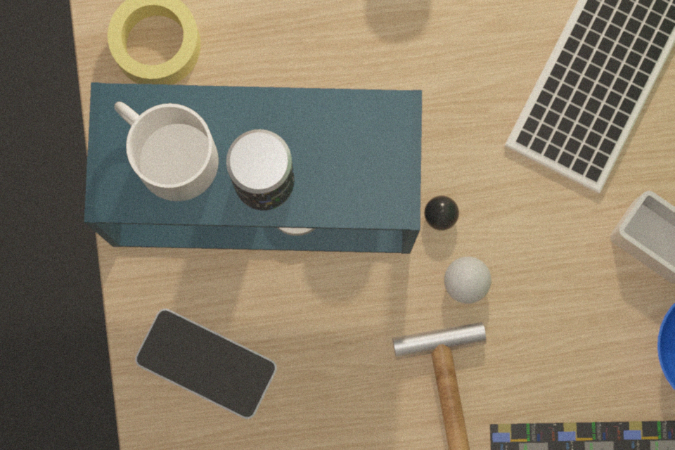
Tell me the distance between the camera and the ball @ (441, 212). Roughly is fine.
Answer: 1.8 m.
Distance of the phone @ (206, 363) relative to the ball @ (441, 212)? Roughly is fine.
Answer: 0.3 m.
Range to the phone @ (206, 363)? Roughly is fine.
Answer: 1.8 m.
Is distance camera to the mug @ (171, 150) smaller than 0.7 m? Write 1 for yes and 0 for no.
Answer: 0
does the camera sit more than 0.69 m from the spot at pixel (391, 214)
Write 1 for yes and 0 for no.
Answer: 1
